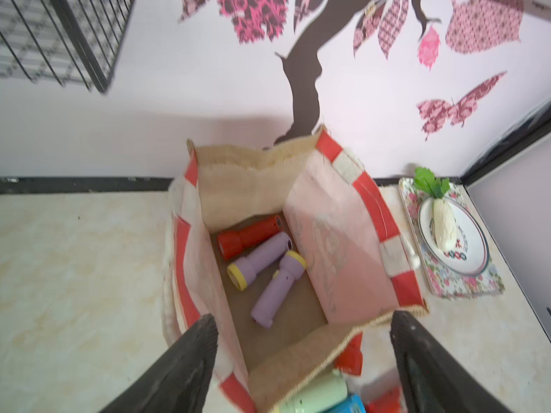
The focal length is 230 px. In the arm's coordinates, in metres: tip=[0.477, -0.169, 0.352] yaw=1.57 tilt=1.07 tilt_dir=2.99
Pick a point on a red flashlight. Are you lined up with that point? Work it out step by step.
Red flashlight: pixel (251, 236)
Where the gripper would land if lowered vertically: (246, 351)
Gap right in the image ≈ -0.015 m (measured parallel to the ground, though from here the point appears right of the landing spot)
Gap up in the image ≈ 0.165 m
Image right, in the arm's axes = (cos(yaw), sin(yaw)) = (cos(1.57), sin(1.57)) = (0.001, 1.000)
Image up, in the arm's axes = (-sin(yaw), cos(yaw)) = (-1.000, 0.001)
Move = gap right · image right + gap up · image up = -0.015 · (0.001, 1.000) + 0.165 · (-1.000, 0.001) = (-0.165, -0.015) m
Goal = tip + move = (0.477, -0.169) + (-0.165, -0.015) = (0.312, -0.184) m
Length of the move = √((-0.165)² + (-0.015)²) = 0.166 m
Lined up (within 0.02 m)? 0.166 ≥ 0.02, so no
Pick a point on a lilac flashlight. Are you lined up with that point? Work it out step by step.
Lilac flashlight: pixel (260, 259)
Where the gripper would land if lowered vertically: (246, 351)
Gap right in the image ≈ 0.004 m
Gap up in the image ≈ 0.127 m
Image right, in the arm's axes = (cos(yaw), sin(yaw)) = (cos(1.57), sin(1.57)) = (0.001, 1.000)
Image up, in the arm's axes = (-sin(yaw), cos(yaw)) = (-1.000, 0.001)
Move = gap right · image right + gap up · image up = 0.004 · (0.001, 1.000) + 0.127 · (-1.000, 0.001) = (-0.127, 0.004) m
Goal = tip + move = (0.477, -0.169) + (-0.127, 0.004) = (0.350, -0.165) m
Length of the move = √((-0.127)² + 0.004²) = 0.127 m
Lined up (within 0.02 m)? 0.127 ≥ 0.02, so no
